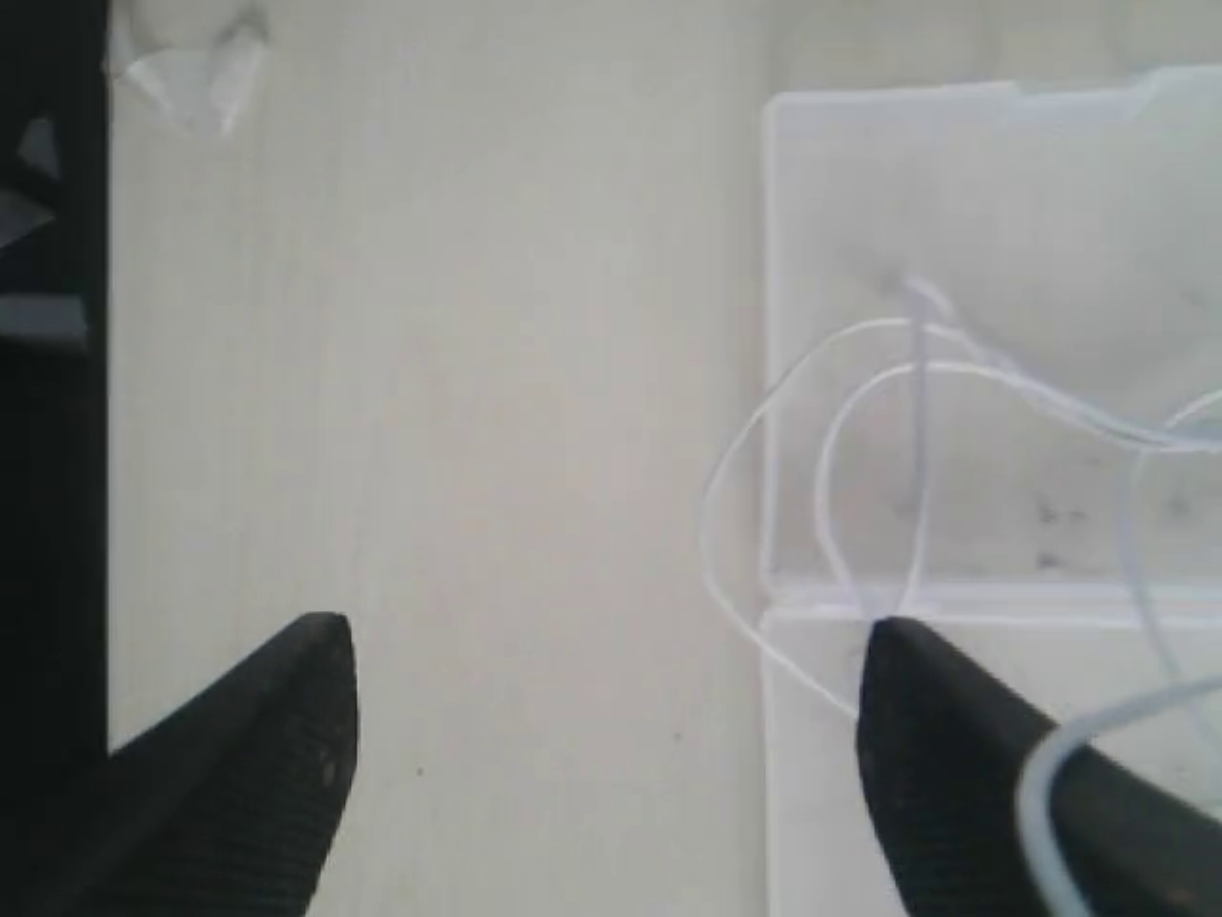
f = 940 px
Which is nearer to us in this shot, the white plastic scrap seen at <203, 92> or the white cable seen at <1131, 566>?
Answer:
white cable
